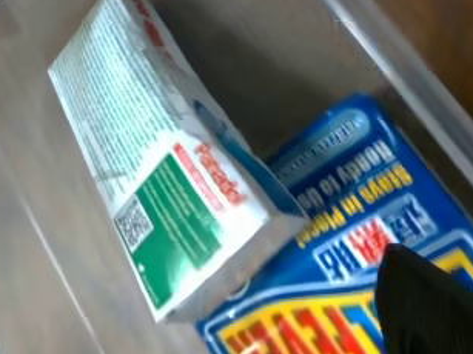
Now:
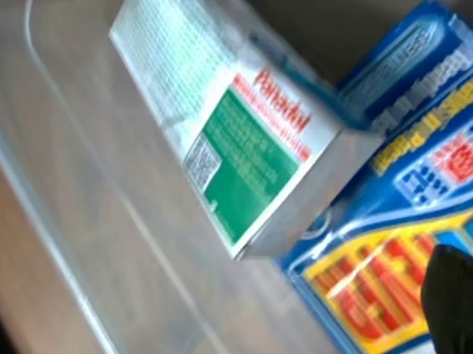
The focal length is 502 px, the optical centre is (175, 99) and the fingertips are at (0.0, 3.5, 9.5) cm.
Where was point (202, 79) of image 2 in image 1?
[144, 139]
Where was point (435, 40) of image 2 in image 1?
[360, 132]
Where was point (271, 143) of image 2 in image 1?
[207, 214]
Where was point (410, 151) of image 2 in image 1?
[332, 229]
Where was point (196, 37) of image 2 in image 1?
[141, 96]
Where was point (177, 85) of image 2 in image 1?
[117, 140]
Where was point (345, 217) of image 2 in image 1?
[265, 283]
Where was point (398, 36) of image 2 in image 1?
[328, 121]
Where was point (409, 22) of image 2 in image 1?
[339, 110]
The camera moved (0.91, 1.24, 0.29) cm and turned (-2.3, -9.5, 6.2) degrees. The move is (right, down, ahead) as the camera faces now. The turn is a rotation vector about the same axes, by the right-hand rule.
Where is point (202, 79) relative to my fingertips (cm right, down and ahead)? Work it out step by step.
Match in image 1: (144, 139)
Lens distortion: small
Without the rotation = (144, 139) rotated by (2.3, 9.5, -6.2) degrees = (231, 117)
Parallax in y = 117 - 79 = 38 px
Pixels from centre = 117 - 99 = 18 px
Depth = (focal length × move down - pixels from centre × move ahead) / parallax = (502 × 1.24 - 18 × 0.29) / 38 = (622.48 - 5.22) / 38 = 617.26 / 38 = 16.2 cm
Right of the camera = (x - centre x) × depth / focal length = (202 - 175) × 16.2 / 502 = 0.9 cm
Down from the camera = (y - centre y) × depth / focal length = (79 - 99) × 16.2 / 502 = -0.6 cm
From the fingertips = (right, down, depth) - fingertips = (0.9, -0.6, 16.2) - (0.0, 3.5, 9.5) = (0.9, -4.1, 6.7) cm
Is that point where the fingertips would close? no
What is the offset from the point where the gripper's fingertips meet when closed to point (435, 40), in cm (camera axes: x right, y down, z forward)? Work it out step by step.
Match in image 1: (360, 132)
Lens distortion: small
Without the rotation = (360, 132) rotated by (2.3, 9.5, -6.2) degrees = (463, 87)
Parallax in y = 87 - 40 = 47 px
Pixels from centre = 87 - 99 = -12 px
Depth = (focal length × move down - pixels from centre × move ahead) / parallax = (502 × 1.24 - (-12) × 0.29) / 47 = (622.48 - (-3.48)) / 47 = 625.96 / 47 = 13.3 cm
Right of the camera = (x - centre x) × depth / focal length = (435 - 175) × 13.3 / 502 = 6.9 cm
Down from the camera = (y - centre y) × depth / focal length = (40 - 99) × 13.3 / 502 = -1.6 cm
From the fingertips = (right, down, depth) - fingertips = (6.9, -1.6, 13.3) - (0.0, 3.5, 9.5) = (6.9, -5.1, 3.8) cm
Is that point where the fingertips would close? no
